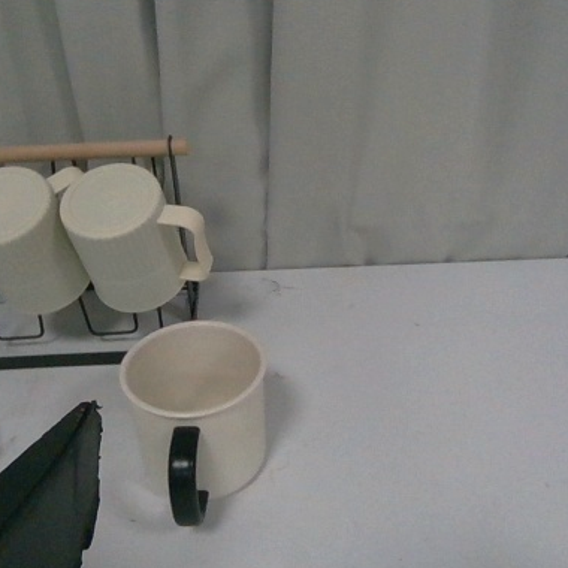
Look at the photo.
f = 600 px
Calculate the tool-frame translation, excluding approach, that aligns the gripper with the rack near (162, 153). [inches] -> Shift 3.8 inches to the left and 3.4 inches down.
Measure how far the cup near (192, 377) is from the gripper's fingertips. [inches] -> Around 14.1 inches, I'd say.
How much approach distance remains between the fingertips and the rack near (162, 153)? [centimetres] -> About 38.5 centimetres, forward only.
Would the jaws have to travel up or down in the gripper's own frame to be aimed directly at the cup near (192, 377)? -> To aim directly at the cup near (192, 377), the end effector must shift, in its own frame, down.
